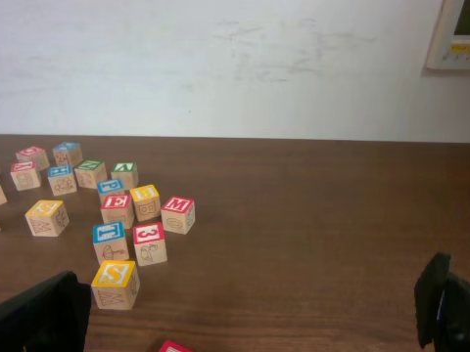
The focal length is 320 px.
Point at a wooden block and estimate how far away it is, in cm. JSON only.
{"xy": [116, 285], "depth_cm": 27.2}
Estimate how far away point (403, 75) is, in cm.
57.8
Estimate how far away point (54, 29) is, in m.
0.539
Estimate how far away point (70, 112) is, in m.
0.614
